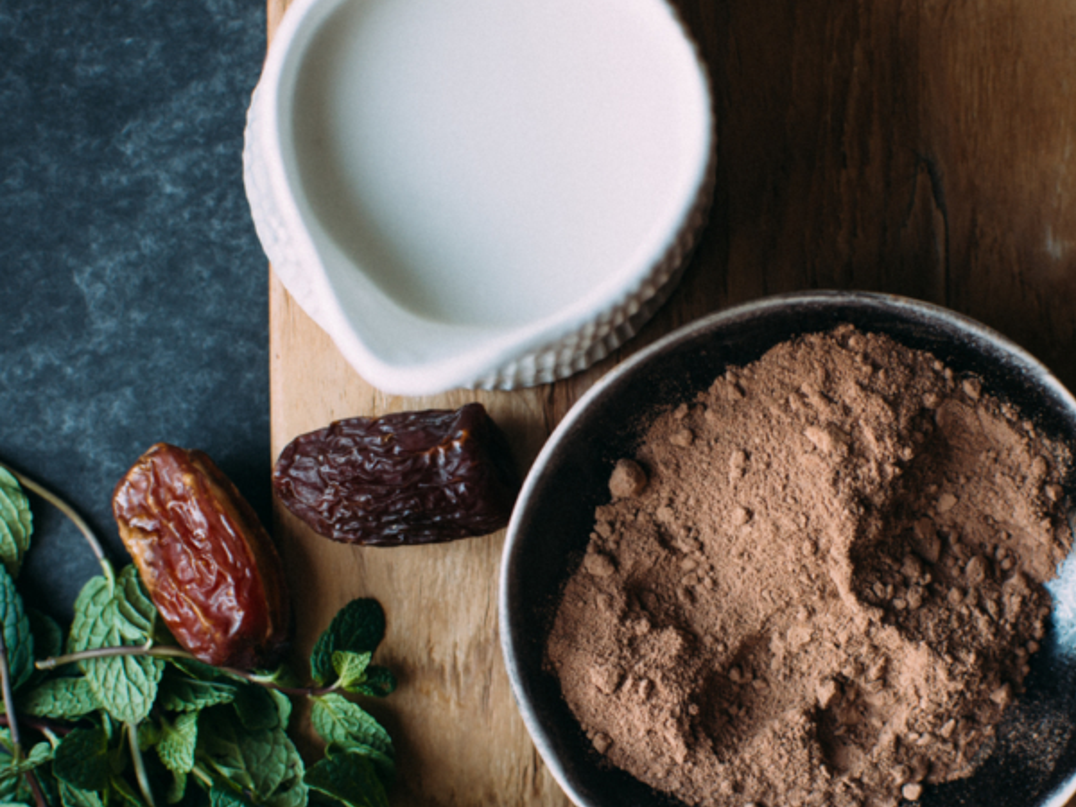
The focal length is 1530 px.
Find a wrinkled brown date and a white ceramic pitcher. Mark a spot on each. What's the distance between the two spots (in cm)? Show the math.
Wrinkled brown date: at (402, 477), depth ≈ 29.7 cm
White ceramic pitcher: at (488, 126), depth ≈ 27.6 cm
Gap in the image plane ≈ 6.6 cm
Depth gap = 29.7 − 27.6 = 2.1 cm
Total distance = √(gap in the image plane² + depth gap²) = √(6.6² + 2.1²) = 6.9 cm
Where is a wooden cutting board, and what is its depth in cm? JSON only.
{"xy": [824, 183], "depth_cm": 31.0}
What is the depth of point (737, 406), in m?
0.276
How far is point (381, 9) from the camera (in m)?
0.268
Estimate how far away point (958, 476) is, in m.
0.277
